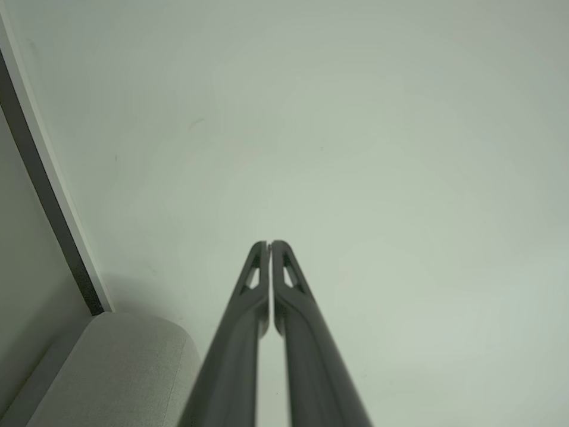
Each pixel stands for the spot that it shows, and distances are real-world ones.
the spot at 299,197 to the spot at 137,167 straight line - 13.7 in
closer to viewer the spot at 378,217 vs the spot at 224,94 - The spot at 224,94
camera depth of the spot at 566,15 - 19.6 in
